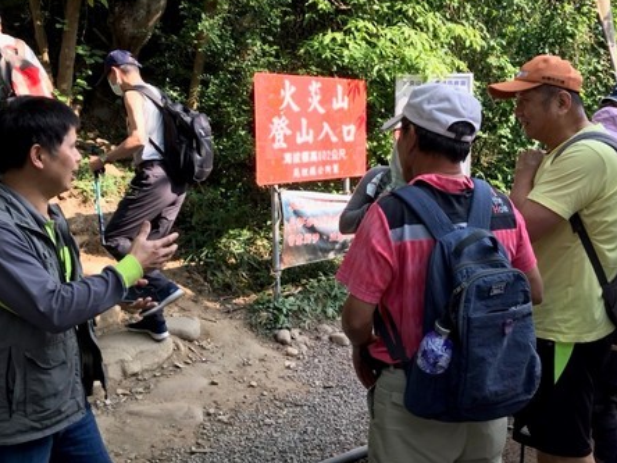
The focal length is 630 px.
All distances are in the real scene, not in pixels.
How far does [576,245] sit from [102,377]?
174 centimetres

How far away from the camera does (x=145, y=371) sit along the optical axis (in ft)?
13.7

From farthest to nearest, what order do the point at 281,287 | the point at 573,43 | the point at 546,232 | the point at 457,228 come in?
the point at 573,43 → the point at 281,287 → the point at 546,232 → the point at 457,228

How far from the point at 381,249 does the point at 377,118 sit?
16.4ft

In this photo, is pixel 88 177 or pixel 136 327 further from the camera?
pixel 88 177

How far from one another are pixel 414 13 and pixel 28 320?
19.1 ft

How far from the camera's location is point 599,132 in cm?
232

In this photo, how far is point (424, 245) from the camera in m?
1.77

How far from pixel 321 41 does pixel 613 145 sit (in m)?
4.39

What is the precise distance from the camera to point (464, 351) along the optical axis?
1.70m

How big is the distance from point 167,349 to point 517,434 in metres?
2.60

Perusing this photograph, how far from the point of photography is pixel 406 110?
1.87 meters

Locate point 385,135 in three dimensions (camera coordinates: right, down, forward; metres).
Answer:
(0.80, -1.00, 6.48)

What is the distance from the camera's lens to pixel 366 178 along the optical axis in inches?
118

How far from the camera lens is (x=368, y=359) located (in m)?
1.98

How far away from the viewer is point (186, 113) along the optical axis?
419cm

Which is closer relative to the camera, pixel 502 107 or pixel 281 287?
pixel 281 287

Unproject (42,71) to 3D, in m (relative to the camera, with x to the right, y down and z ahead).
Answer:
(-2.04, -1.22, 4.75)

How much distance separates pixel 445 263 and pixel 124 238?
2920mm

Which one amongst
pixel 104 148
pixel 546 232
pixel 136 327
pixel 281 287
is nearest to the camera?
pixel 546 232

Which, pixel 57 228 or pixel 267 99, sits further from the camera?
pixel 267 99

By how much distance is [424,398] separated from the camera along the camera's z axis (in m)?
1.73

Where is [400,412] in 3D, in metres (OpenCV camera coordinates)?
(0.27, 0.52, 1.85)
